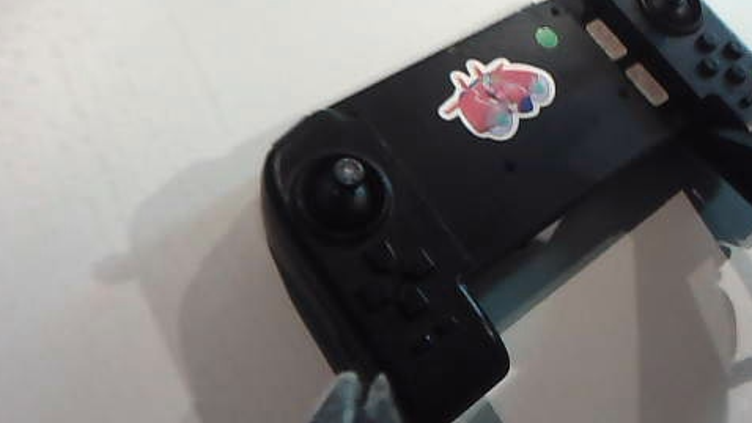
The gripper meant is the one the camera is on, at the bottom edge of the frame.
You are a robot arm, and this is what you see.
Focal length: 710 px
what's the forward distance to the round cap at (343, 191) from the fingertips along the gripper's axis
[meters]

about 0.120 meters

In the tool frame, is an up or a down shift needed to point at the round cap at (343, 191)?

down

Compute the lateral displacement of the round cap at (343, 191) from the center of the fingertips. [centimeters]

left by 1.9 centimeters

